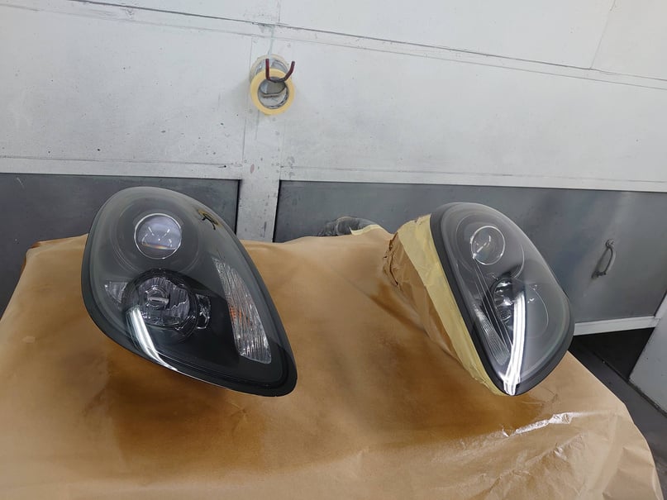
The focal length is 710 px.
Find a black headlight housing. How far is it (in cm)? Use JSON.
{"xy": [183, 292], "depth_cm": 126.7}
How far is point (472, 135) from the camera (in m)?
2.378
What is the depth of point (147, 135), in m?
1.958
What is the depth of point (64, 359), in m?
1.270
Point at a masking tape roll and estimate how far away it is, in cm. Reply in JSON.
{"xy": [257, 92], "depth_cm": 197.6}
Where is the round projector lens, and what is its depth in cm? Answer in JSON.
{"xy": [158, 235], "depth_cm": 129.3}
